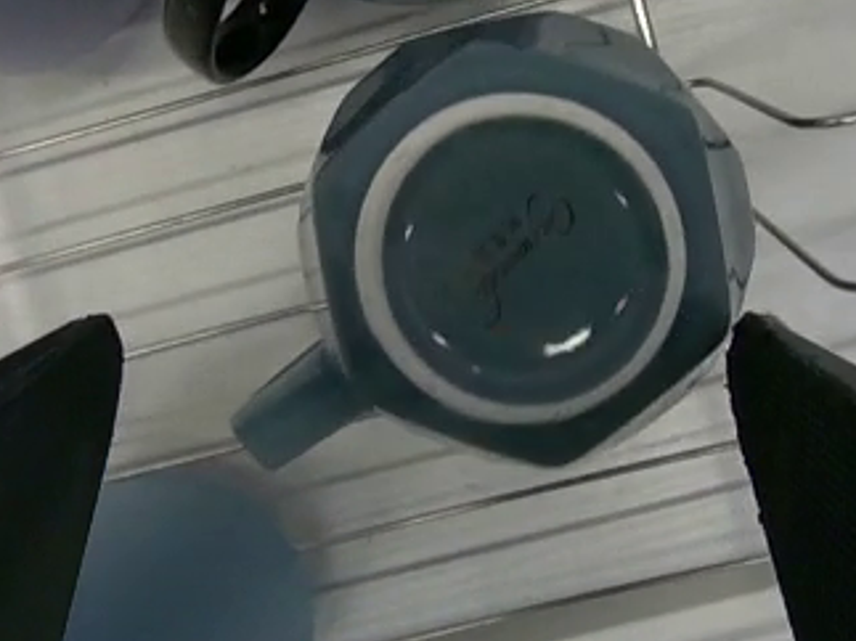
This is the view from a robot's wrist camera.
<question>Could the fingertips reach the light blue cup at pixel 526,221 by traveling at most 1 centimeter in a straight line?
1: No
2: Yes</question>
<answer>1: No</answer>
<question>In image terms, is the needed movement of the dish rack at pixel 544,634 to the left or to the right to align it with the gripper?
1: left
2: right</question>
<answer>1: left</answer>
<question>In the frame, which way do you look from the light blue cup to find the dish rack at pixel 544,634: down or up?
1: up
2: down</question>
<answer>2: down</answer>
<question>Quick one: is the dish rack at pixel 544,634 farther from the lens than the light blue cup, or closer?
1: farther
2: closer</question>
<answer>1: farther</answer>
